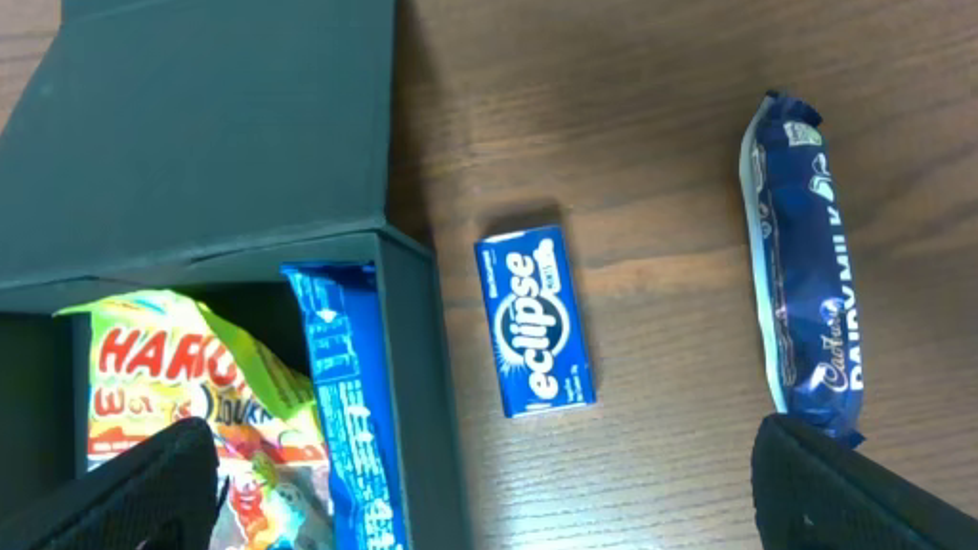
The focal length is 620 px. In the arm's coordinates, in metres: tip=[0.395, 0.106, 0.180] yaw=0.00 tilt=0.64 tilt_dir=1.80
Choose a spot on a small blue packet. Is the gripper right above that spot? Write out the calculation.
Small blue packet: at (797, 235)
Where the gripper would land: (546, 399)
Gap right in the image: about 0.102 m
Gap up in the image: about 0.065 m
Image right, in the arm's axes = (cos(yaw), sin(yaw)) = (cos(0.00), sin(0.00)) = (1.000, 0.000)
Image up, in the arm's axes = (-sin(yaw), cos(yaw)) = (0.000, 1.000)
Move = gap right * image right + gap up * image up = 0.102 * (1.000, 0.000) + 0.065 * (0.000, 1.000) = (0.102, 0.065) m
New position = tip + move = (0.395, 0.106) + (0.102, 0.065) = (0.497, 0.171) m
Length of the move = sqrt(0.102^2 + 0.065^2) = 0.121 m
Lined up (within 0.02 m)? 0.121 >= 0.02, so no
